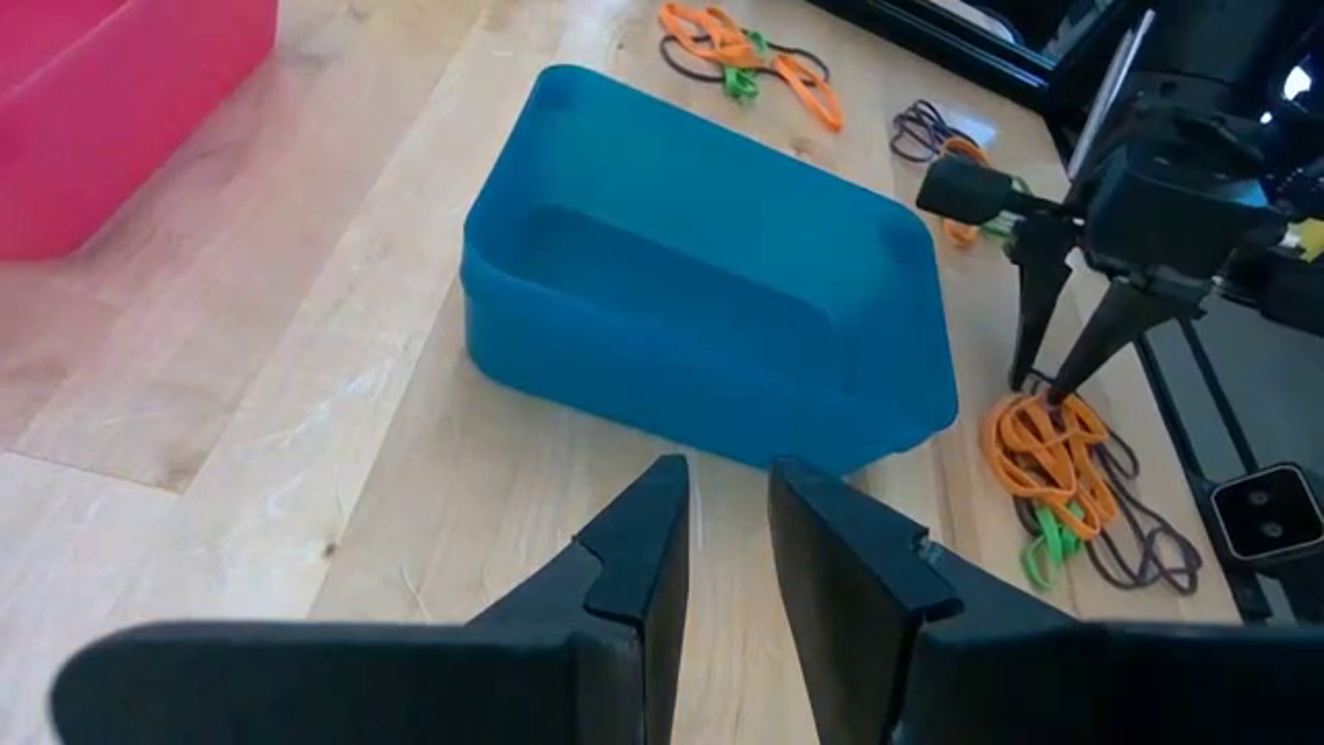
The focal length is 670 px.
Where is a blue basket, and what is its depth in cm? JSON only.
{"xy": [700, 286], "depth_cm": 32.7}
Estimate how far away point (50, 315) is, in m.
0.214
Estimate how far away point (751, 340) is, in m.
0.320
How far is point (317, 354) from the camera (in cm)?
24.0
